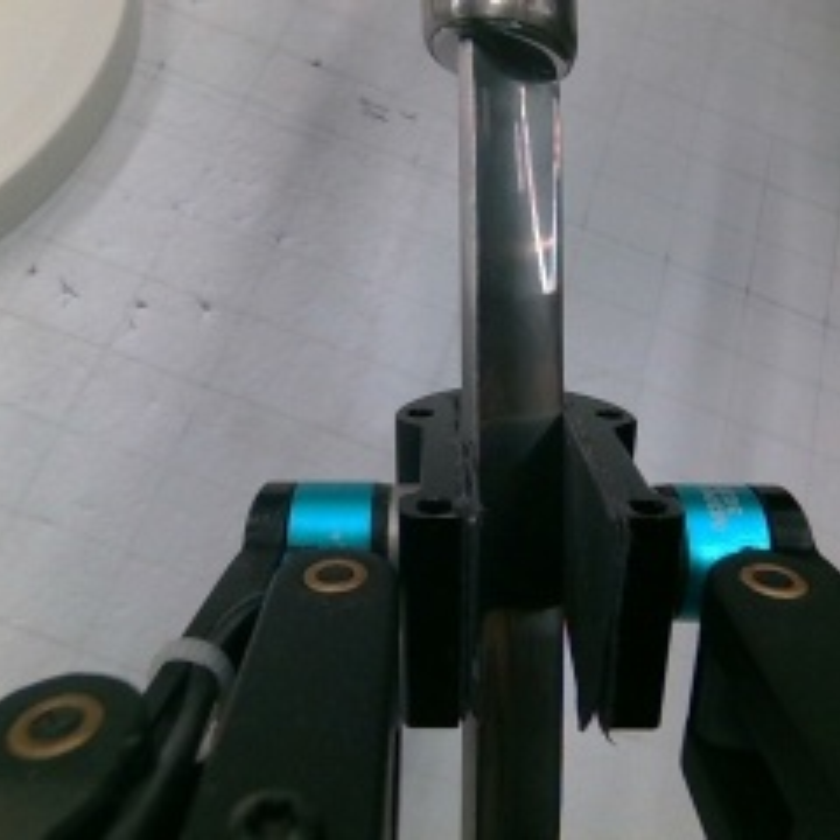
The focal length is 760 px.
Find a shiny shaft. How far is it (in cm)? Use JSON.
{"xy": [509, 110], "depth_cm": 9.7}
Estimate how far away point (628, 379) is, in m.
0.188
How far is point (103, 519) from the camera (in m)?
0.154
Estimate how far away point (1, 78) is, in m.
0.175
